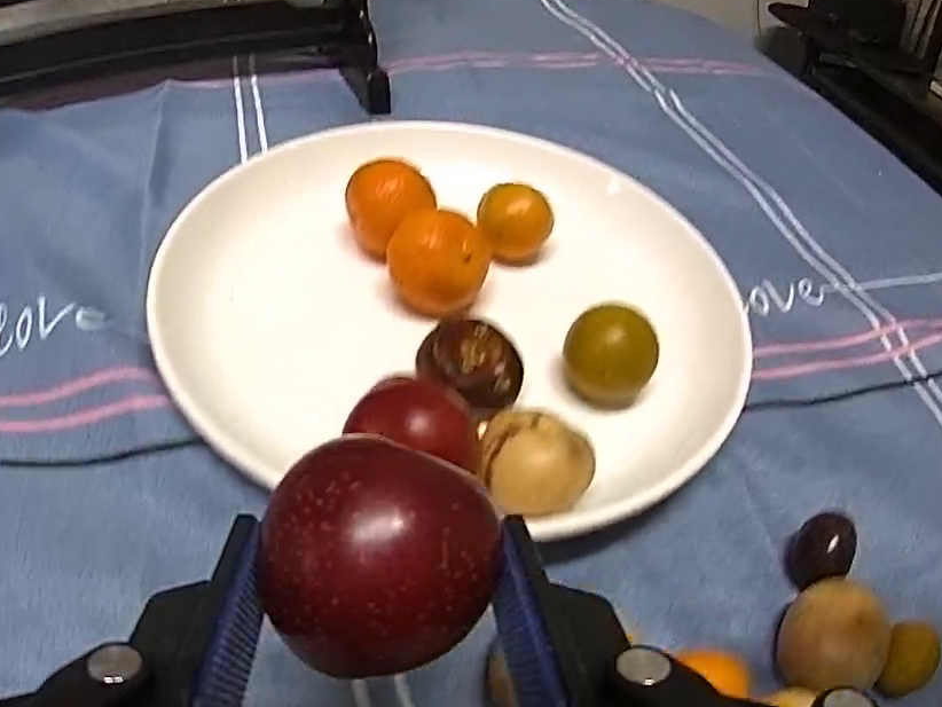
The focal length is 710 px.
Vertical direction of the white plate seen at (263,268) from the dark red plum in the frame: up
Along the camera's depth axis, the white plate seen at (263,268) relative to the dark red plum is farther.
